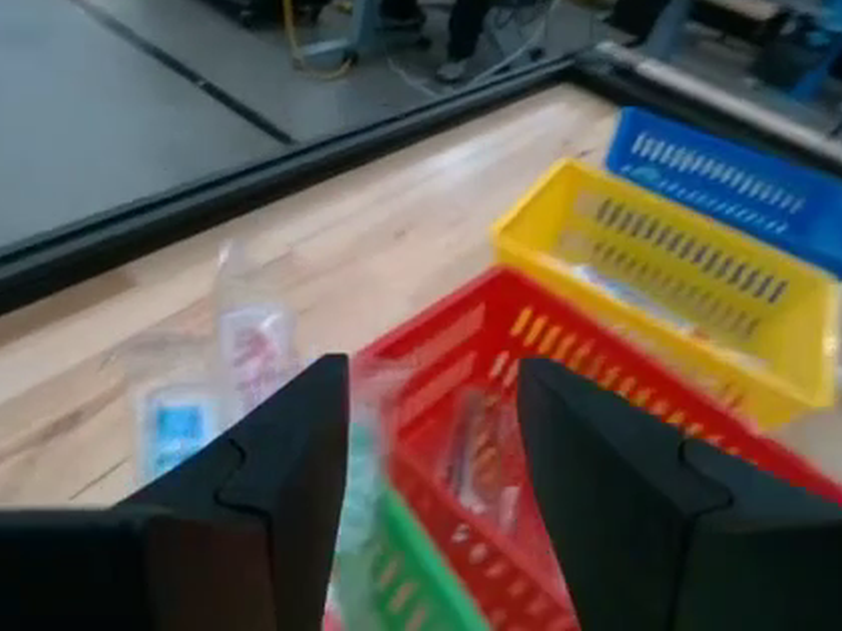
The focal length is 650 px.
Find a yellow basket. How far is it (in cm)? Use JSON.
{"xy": [708, 297], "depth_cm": 35.7}
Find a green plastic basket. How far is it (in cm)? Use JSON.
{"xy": [401, 593], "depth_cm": 17.2}
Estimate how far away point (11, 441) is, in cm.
23.1
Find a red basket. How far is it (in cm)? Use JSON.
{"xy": [500, 323], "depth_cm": 28.1}
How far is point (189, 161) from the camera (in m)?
1.943
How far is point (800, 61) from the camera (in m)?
1.716
